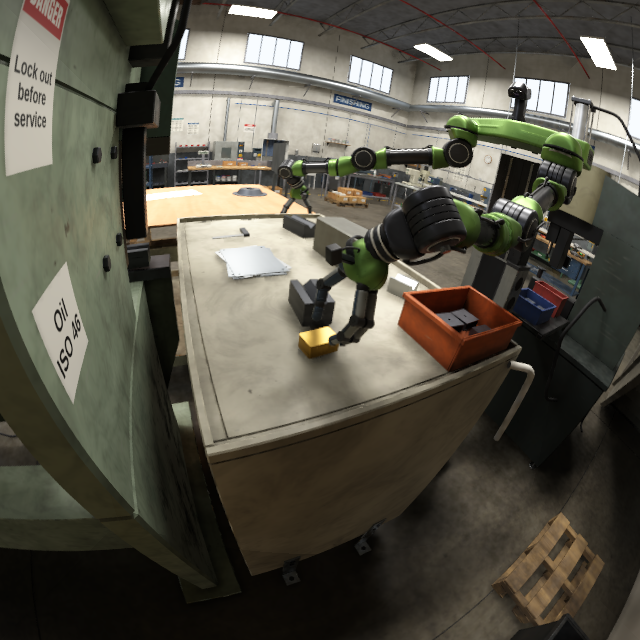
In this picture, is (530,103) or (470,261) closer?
(470,261)

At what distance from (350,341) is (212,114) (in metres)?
10.325

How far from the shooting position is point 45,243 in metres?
0.207

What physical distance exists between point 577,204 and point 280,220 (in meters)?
1.680

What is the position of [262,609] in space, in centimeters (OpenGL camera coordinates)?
(-22.8, -114.9, -77.0)

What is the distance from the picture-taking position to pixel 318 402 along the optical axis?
40.5 centimetres

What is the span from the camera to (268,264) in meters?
0.767

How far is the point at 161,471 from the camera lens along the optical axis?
64.3 centimetres

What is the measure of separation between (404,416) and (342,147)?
38.696ft

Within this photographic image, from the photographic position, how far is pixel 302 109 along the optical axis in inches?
340.65

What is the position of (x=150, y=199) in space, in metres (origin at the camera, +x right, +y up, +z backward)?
(-1.148, 0.816, -1.681)

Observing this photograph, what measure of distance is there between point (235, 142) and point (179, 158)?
1962 mm

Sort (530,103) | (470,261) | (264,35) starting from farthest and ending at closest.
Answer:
1. (264,35)
2. (530,103)
3. (470,261)

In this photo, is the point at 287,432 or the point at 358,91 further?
the point at 358,91

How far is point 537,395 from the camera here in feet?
4.675

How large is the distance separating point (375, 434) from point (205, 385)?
0.860ft

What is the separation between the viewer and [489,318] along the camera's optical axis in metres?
0.621

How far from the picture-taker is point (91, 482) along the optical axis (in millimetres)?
257

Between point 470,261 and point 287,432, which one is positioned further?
point 470,261

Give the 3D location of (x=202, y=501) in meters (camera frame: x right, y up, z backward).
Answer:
(-0.543, -0.839, -1.128)

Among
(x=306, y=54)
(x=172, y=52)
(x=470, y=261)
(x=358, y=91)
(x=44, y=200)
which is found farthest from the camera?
(x=358, y=91)

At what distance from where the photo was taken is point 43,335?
19.7 cm

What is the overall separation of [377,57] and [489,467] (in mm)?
13094
